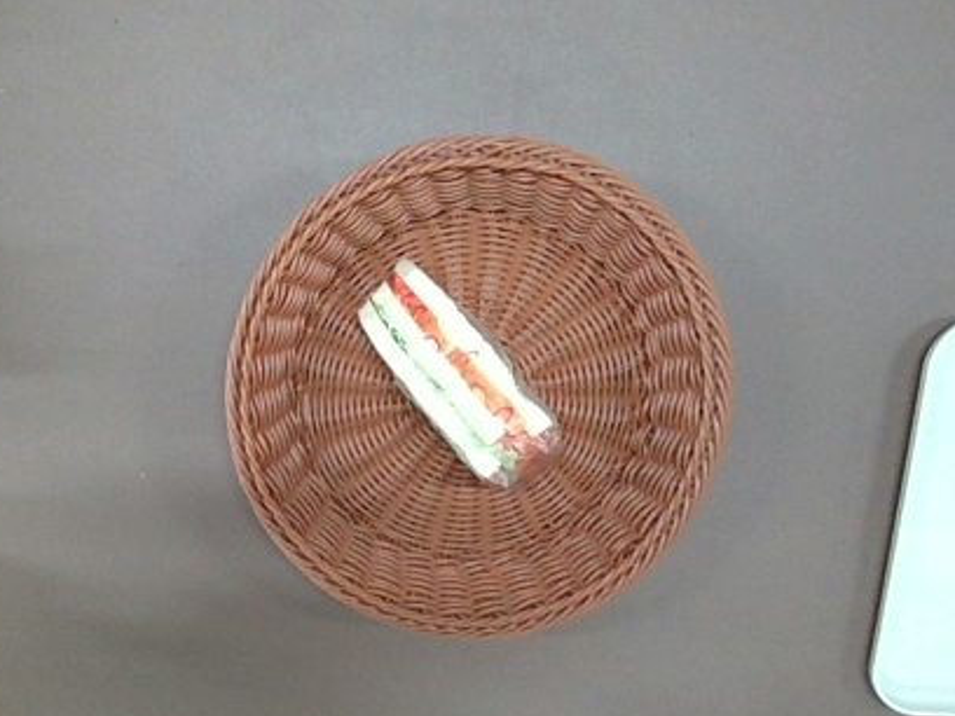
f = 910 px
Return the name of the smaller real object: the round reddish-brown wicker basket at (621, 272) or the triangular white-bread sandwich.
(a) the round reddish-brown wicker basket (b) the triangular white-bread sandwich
(b)

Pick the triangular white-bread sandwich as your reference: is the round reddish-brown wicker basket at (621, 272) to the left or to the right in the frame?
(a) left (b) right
(b)

